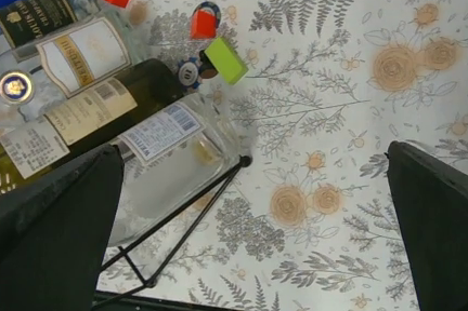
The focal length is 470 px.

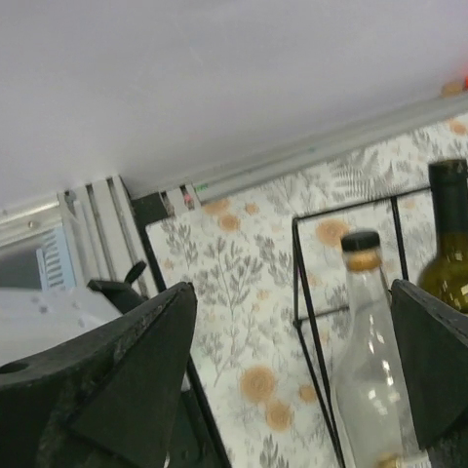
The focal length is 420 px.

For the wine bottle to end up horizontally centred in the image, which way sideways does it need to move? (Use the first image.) right
